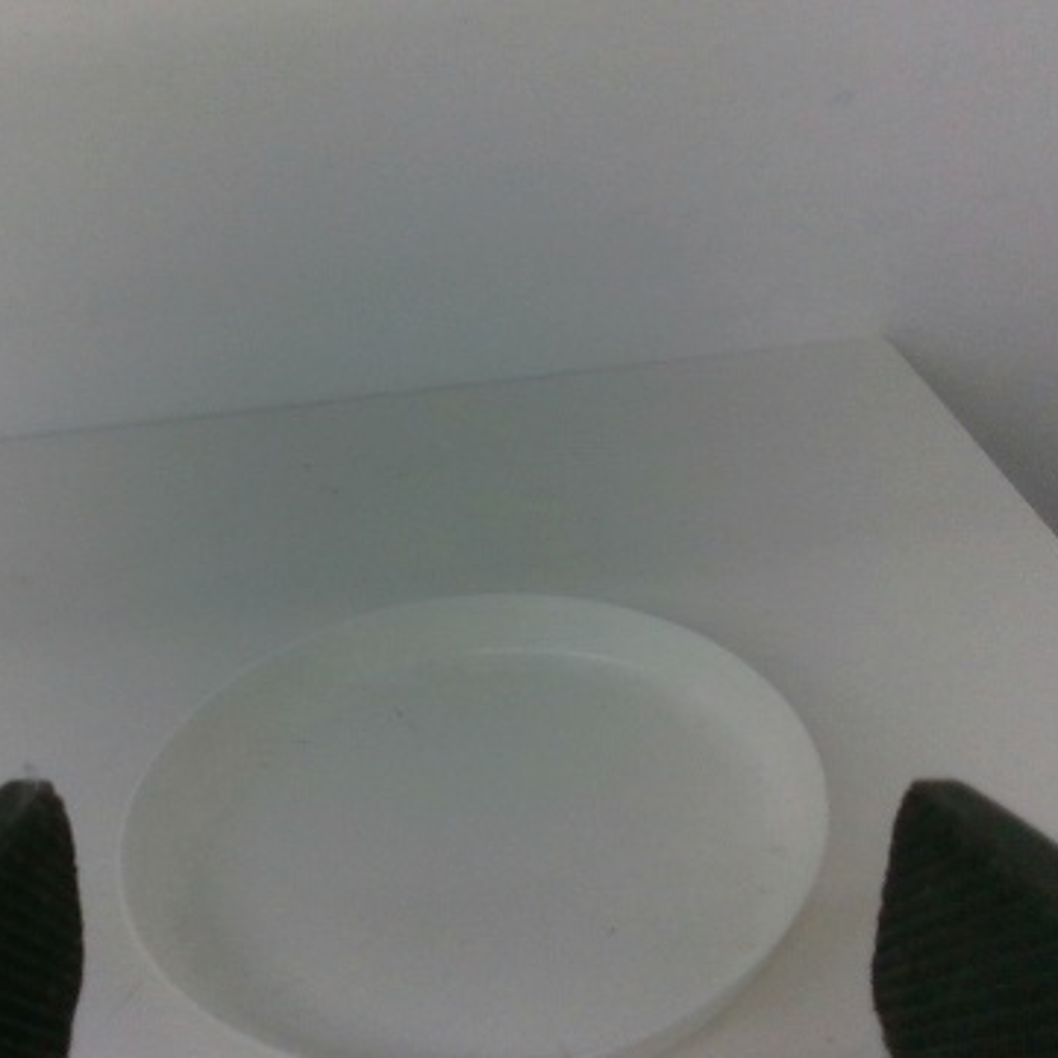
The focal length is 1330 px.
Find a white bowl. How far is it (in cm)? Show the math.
Position in the image: (477, 818)
Endpoints: (127, 825), (827, 825)
Span in the image = 827 - 127 = 700 px
True span ≈ 18.1 cm
Distance = focal length * true span / span in the image = 1330 * 18.1 / 700 = 34.4 cm
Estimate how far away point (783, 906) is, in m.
0.314
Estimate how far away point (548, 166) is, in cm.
59.3
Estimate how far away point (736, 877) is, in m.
0.332
